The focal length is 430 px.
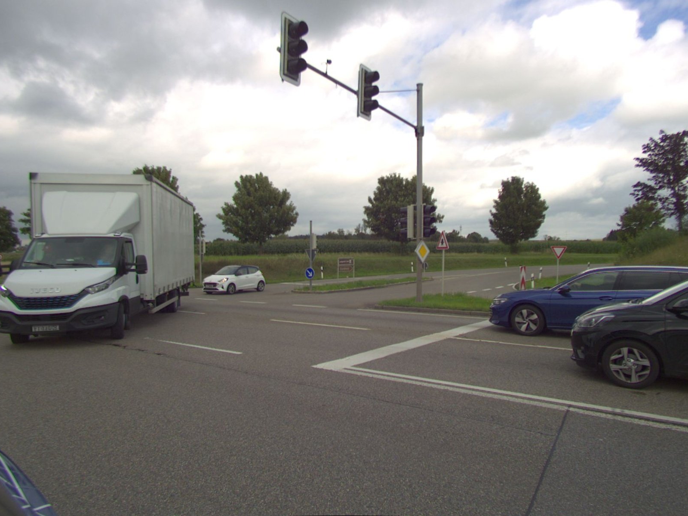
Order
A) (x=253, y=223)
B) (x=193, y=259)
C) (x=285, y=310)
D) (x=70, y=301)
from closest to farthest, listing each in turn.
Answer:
1. (x=70, y=301)
2. (x=285, y=310)
3. (x=193, y=259)
4. (x=253, y=223)

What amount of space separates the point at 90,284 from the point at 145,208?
2.69 metres

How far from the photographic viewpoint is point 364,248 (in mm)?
65045

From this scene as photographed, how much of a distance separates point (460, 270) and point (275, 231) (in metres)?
20.8

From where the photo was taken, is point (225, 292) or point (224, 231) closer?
point (225, 292)

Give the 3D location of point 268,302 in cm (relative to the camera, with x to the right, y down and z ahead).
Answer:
(-319, 183, 1812)

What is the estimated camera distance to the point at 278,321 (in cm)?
1144

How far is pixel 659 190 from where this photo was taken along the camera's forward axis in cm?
3120

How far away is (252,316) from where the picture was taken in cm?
1273

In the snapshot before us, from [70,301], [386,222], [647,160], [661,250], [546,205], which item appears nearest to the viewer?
[70,301]

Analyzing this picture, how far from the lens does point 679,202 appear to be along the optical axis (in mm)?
29039

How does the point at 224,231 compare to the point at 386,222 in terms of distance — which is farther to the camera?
the point at 386,222

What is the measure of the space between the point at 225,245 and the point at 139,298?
4984 centimetres

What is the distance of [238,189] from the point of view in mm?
49058

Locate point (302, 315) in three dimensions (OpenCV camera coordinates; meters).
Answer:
(-1.23, 1.69, 12.86)

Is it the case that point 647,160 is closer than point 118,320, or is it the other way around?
point 118,320

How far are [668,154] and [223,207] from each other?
4040 cm

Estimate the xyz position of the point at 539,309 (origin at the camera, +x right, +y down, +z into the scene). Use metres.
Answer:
(4.08, 1.05, 8.96)

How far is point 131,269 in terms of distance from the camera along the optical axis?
9.98 meters

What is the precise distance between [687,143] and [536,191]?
98.2 ft

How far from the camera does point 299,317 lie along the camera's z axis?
1238 centimetres

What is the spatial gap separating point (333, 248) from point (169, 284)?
168ft

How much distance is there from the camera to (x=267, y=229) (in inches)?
1960
